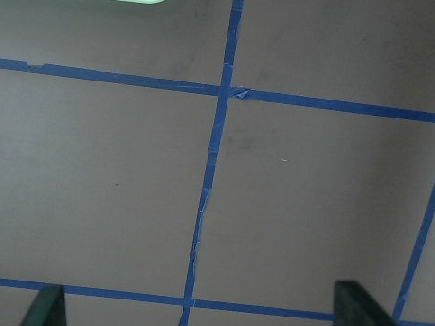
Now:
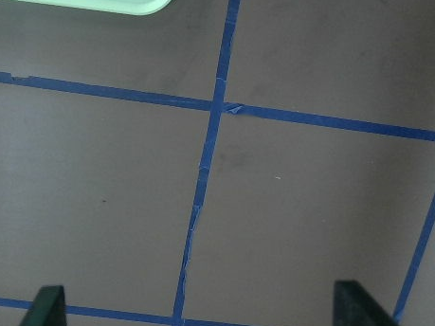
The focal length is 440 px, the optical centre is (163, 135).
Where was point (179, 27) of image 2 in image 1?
[187, 15]
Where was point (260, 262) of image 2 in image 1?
[267, 244]
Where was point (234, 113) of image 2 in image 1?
[241, 97]
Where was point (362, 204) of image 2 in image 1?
[366, 185]
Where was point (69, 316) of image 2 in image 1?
[83, 297]
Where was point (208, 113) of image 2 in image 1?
[215, 98]
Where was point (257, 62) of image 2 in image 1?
[262, 47]
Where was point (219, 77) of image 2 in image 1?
[226, 62]
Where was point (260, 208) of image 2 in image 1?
[267, 191]
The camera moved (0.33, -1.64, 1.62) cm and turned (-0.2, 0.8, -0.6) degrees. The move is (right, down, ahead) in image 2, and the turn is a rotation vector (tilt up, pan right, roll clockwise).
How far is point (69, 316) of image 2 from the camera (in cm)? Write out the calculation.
In image 1: (83, 297)
Lens distortion: small
Without the rotation = (83, 297) rotated by (0.2, -0.8, 0.6) degrees = (75, 295)
Disparity in y = 295 - 316 = -21 px
Pixels from centre = 295 - 135 = 160 px
Depth = (focal length × move down - pixels from centre × move ahead) / disparity = (440 × (-1.64) - 160 × 1.62) / (-21) = (-721.6 - 259.2) / (-21) = -980.8 / (-21) = 46.7 cm
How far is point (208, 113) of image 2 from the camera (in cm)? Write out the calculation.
In image 1: (215, 98)
Lens distortion: small
Without the rotation = (215, 98) rotated by (0.2, -0.8, 0.6) degrees = (209, 97)
Disparity in y = 97 - 113 = -16 px
Pixels from centre = 97 - 135 = -38 px
Depth = (focal length × move down - pixels from centre × move ahead) / disparity = (440 × (-1.64) - (-38) × 1.62) / (-16) = (-721.6 - (-61.56)) / (-16) = -660.04 / (-16) = 41.3 cm
